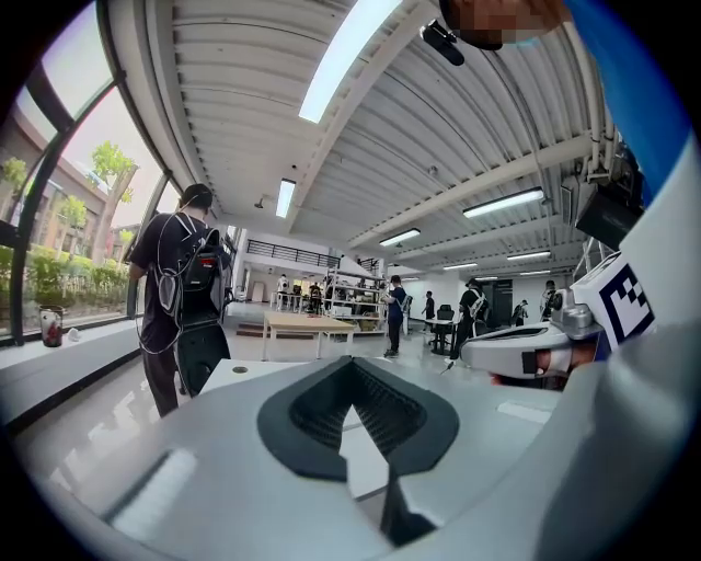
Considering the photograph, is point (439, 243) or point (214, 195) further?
point (439, 243)

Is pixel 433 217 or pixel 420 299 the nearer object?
pixel 433 217

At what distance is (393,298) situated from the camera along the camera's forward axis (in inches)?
126.47

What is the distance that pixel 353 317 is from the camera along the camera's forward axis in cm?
455.7

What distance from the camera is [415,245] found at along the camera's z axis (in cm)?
486.0

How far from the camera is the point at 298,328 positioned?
5.515 feet

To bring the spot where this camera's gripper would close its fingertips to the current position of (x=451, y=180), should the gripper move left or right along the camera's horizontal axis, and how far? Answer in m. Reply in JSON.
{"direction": "right", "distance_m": 1.530}

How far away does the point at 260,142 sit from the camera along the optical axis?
5.438ft

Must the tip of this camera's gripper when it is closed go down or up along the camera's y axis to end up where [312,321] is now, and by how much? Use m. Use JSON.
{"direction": "down", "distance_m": 0.504}

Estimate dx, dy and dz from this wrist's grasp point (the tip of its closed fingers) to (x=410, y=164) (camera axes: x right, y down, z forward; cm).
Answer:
(82.9, -162.1, 181.6)

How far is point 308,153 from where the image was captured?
1900mm

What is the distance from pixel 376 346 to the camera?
3.854 m

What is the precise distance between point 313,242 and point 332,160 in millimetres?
2996

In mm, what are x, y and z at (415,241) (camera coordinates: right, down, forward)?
(1944, -1086, 4571)

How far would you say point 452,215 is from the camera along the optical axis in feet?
9.541

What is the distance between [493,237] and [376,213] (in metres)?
2.870

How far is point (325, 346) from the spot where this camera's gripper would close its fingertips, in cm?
371.4

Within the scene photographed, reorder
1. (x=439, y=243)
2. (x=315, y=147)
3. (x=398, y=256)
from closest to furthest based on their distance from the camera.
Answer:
(x=315, y=147), (x=439, y=243), (x=398, y=256)

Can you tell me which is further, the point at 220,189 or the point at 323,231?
the point at 323,231

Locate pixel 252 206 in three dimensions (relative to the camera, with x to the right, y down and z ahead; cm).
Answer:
(-229.0, -170.7, 338.5)

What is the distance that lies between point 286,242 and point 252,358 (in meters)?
4.171

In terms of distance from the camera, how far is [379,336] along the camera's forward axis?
493.7 cm

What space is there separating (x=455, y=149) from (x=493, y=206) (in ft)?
3.295

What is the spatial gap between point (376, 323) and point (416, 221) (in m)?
3.392

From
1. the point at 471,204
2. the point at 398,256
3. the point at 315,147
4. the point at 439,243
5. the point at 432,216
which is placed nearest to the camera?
the point at 315,147

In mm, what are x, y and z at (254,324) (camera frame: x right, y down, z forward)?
(-2501, 1227, 3919)

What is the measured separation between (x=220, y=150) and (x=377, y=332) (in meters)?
5.663
